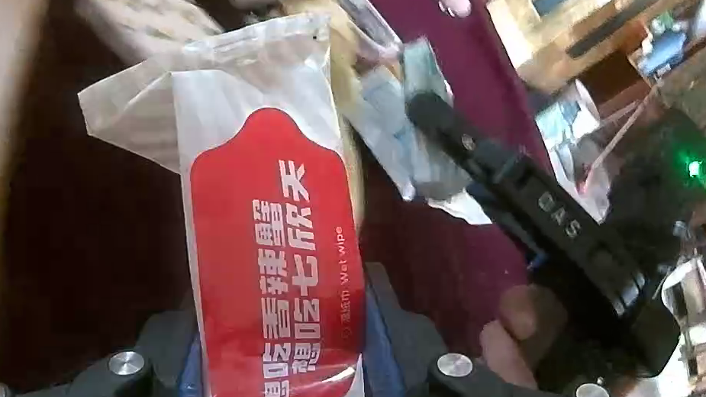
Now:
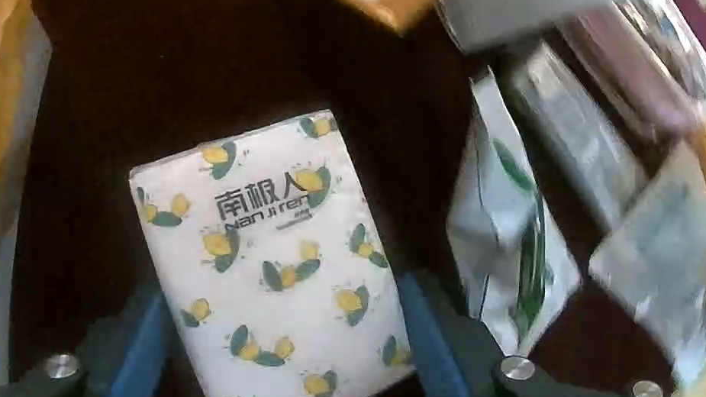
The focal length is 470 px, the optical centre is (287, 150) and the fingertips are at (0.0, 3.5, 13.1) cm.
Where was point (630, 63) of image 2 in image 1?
[342, 24]
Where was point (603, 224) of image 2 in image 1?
[348, 91]
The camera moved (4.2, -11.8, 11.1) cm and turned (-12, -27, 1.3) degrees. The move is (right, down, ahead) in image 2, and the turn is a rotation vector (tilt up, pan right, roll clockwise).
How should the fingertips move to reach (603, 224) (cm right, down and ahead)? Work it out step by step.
In image 1: (348, 91)
Lens distortion: large, but it mostly cancels out here
Without the rotation = (348, 91) rotated by (12, 27, -1.3) degrees = (619, -44)
Shift in y = -44 - 224 = -268 px
Pixels from centre = -44 - 150 = -194 px
Depth = (focal length * move down - pixels from centre * move ahead) / shift = (470 * (-11.8) - (-194) * 11.1) / (-268) = (-5546 - (-2153.4)) / (-268) = -3392.6 / (-268) = 12.7 cm
Right of the camera ≈ 10.3 cm
Down from the camera ≈ 2.4 cm
From the fingertips = (right, down, depth) - fingertips = (10.3, 2.4, 12.7) - (0.0, 3.5, 13.1) = (10.3, -1.1, -0.4) cm
Between the fingers? no
